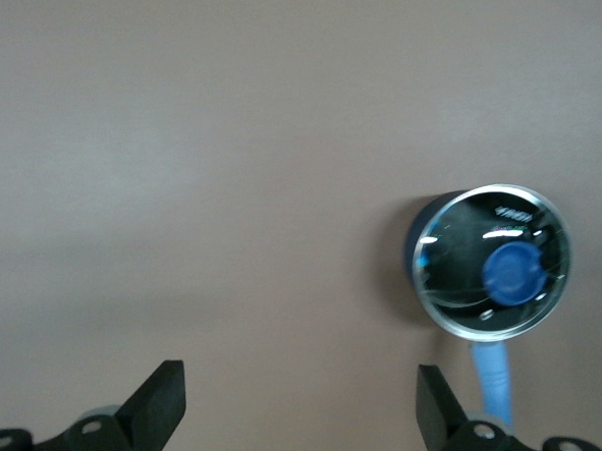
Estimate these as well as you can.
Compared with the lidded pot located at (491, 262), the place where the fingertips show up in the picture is lower.
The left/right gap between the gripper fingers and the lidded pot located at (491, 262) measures 173 millimeters to the right.
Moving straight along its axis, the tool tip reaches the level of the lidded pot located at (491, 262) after 226 millimeters.
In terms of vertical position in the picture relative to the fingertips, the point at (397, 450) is further down.
